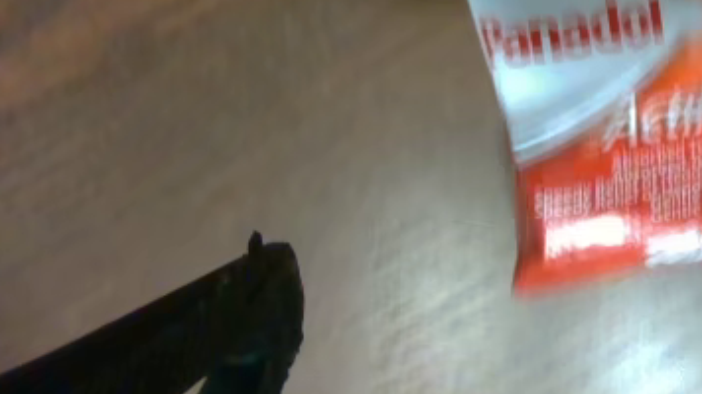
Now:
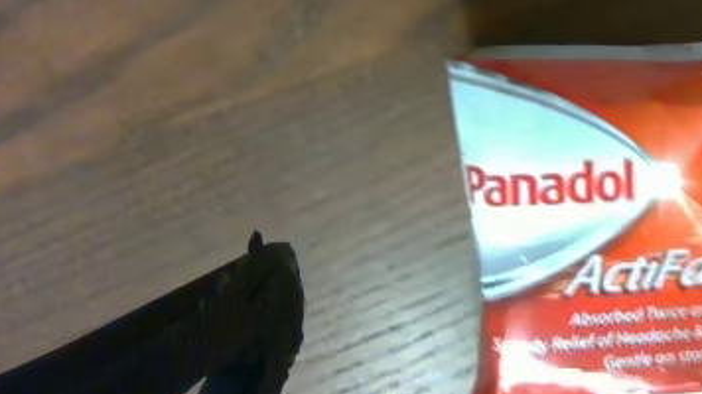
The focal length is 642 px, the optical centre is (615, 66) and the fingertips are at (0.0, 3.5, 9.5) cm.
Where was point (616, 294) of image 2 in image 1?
[655, 137]
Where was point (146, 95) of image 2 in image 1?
[121, 3]
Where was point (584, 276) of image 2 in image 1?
[619, 121]
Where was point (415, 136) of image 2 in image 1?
[414, 14]
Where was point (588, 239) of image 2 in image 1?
[620, 80]
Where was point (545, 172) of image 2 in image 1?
[566, 13]
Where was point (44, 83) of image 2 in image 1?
[6, 4]
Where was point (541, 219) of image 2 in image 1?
[567, 65]
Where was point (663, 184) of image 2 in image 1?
[691, 14]
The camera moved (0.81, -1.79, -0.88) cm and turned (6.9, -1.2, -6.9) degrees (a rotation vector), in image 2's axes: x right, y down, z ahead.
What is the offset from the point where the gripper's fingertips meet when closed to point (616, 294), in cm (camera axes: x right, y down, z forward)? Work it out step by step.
In image 1: (655, 137)
Lens distortion: small
Corrected for the turn = (655, 137) rotated by (-6.9, 1.2, 6.9) degrees = (656, 222)
Shift in y = 222 − 294 = -72 px
Pixels from centre = 222 − 66 = 156 px
Depth = (focal length × move down − pixels from centre × move ahead) ÷ shift = (642 × (-1.79) − 156 × (-0.88)) ÷ (-72) = (-1149.18 − (-137.28)) ÷ (-72) = -1011.9 ÷ (-72) = 14.1 cm
Right of the camera = (x − centre x) × depth ÷ focal length = (616 − 615) × 14.1 ÷ 642 = 0.0 cm
Down from the camera = (y − centre y) × depth ÷ focal length = (294 − 66) × 14.1 ÷ 642 = 5.0 cm
From the fingertips = (right, down, depth) − fingertips = (0.0, 5.0, 14.1) − (0.0, 3.5, 9.5) = (0.0, 1.5, 4.6) cm
Is that point where the fingertips would close? no
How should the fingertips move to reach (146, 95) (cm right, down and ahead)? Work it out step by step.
In image 1: (121, 3)
Lens distortion: small
Corrected for the turn = (121, 3) rotated by (-6.9, 1.2, 6.9) degrees = (153, 24)
Shift in y = 24 − 95 = -71 px
Pixels from centre = 24 − 66 = -42 px
Depth = (focal length × move down − pixels from centre × move ahead) ÷ shift = (642 × (-1.79) − (-42) × (-0.88)) ÷ (-71) = (-1149.18 − 36.96) ÷ (-71) = -1186.14 ÷ (-71) = 16.7 cm
Right of the camera = (x − centre x) × depth ÷ focal length = (146 − 615) × 16.7 ÷ 642 = -12.2 cm
Down from the camera = (y − centre y) × depth ÷ focal length = (95 − 66) × 16.7 ÷ 642 = 0.8 cm
From the fingertips = (right, down, depth) − fingertips = (-12.2, 0.8, 16.7) − (0.0, 3.5, 9.5) = (-12.2, -2.7, 7.2) cm
Is that point where the fingertips would close? no
